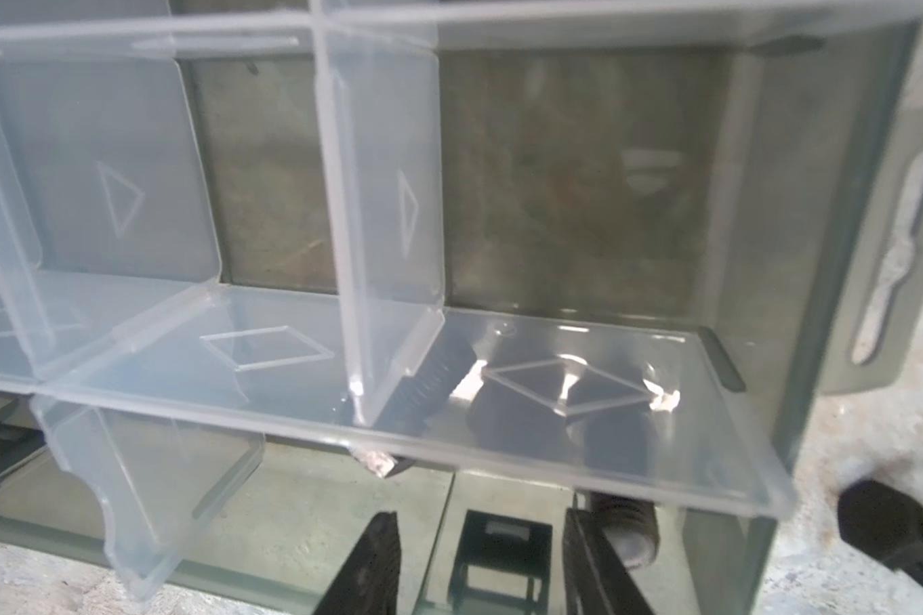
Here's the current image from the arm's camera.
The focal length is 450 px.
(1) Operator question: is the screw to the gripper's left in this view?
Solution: No.
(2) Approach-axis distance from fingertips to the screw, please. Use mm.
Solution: Roughly 19 mm.
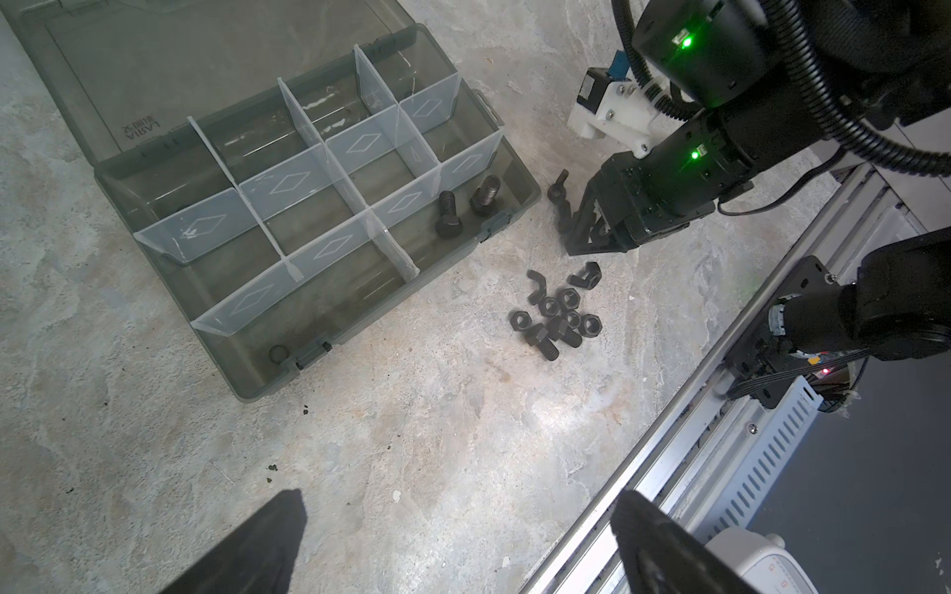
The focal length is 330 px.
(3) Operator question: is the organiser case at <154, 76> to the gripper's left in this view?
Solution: Yes.
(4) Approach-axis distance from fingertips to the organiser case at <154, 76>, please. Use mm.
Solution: Roughly 301 mm.
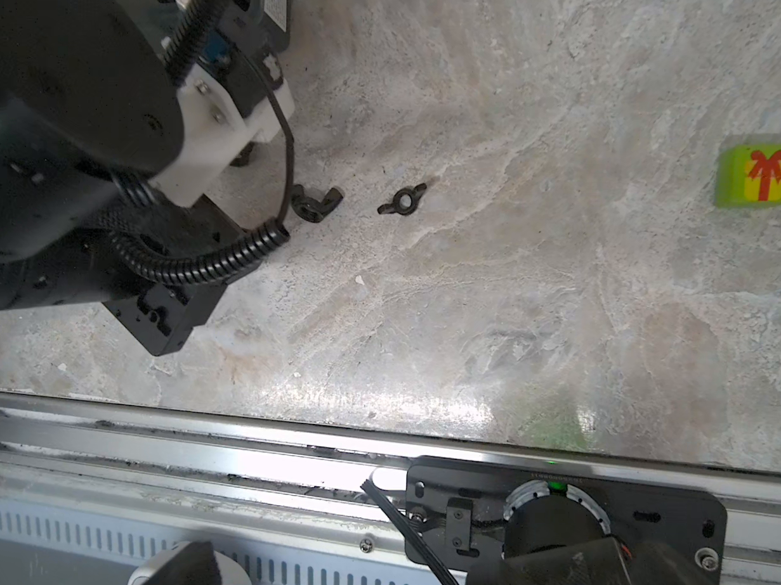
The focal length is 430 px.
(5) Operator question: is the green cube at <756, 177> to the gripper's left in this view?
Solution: No.
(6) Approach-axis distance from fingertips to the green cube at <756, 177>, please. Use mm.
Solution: Roughly 174 mm.
